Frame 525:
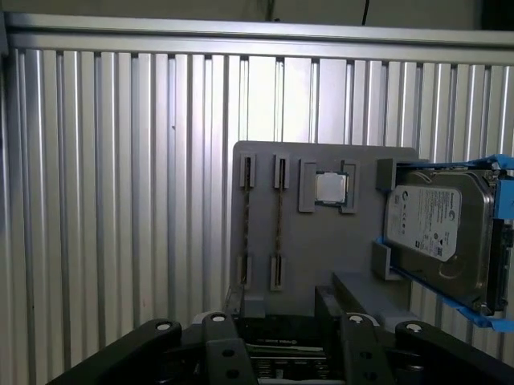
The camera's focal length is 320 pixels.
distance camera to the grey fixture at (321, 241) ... 14.0 inches.
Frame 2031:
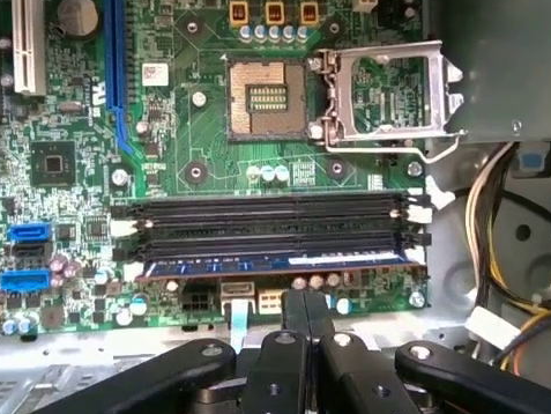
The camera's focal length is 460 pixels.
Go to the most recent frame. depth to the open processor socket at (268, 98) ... 9.4 inches.
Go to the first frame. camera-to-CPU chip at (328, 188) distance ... 13.5 inches.
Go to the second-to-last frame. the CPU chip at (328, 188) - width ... 1.2 inches.
